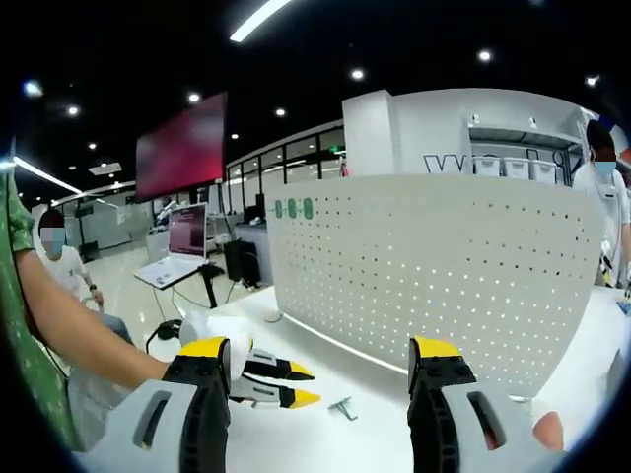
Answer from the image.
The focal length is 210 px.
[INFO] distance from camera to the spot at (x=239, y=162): 537.4 centimetres
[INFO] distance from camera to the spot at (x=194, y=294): 244.2 centimetres
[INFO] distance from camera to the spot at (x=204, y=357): 8.0 centimetres
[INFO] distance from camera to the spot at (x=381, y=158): 241.5 centimetres
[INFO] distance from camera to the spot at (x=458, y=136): 189.1 centimetres
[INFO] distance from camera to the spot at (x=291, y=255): 50.3 centimetres
